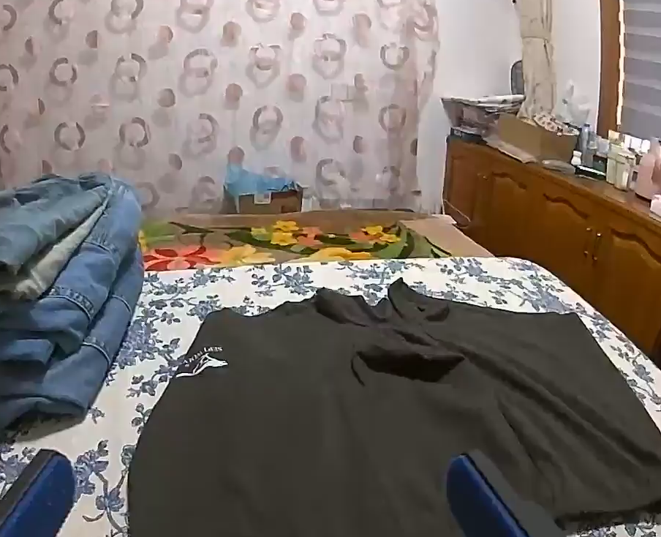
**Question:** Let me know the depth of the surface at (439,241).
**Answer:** 149 centimetres

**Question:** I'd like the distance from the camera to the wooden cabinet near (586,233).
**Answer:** 146 centimetres

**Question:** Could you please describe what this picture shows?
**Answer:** A dark garment is spread out on a white and blue floral cloth beside a pile of folded denim, with two blue-and-black gripper fingers at the bottom edge and a wooden cabinet and patterned curtain in the background.

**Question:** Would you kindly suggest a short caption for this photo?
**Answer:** A dark garment laid out next to folded denim on a floral cloth.

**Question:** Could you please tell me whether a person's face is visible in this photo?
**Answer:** No, there is no face visible in the photo.

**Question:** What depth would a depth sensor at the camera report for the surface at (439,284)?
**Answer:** 51 centimetres

